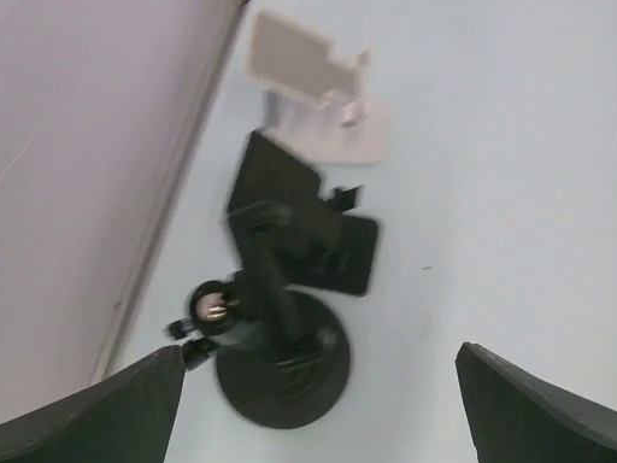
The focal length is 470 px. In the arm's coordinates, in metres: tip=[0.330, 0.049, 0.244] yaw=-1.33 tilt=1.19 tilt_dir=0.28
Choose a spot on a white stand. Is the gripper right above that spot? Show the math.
White stand: at (324, 135)
Going straight down, the gripper lands at: (363, 402)
Error right in the picture ≈ -0.027 m
Error up in the picture ≈ 0.246 m
Picture right, in the arm's axes = (cos(yaw), sin(yaw)) = (cos(-1.33), sin(-1.33)) = (0.238, -0.971)
Picture up, in the arm's axes = (-sin(yaw), cos(yaw)) = (0.971, 0.238)
Move = error right × picture right + error up × picture up = -0.027 × (0.238, -0.971) + 0.246 × (0.971, 0.238) = (0.232, 0.085) m
New position = tip + move = (0.330, 0.049) + (0.232, 0.085) = (0.562, 0.134) m
Length of the move = √(0.232² + 0.085²) = 0.247 m
Lined up (within 0.02 m)? 0.247 ≥ 0.02, so no
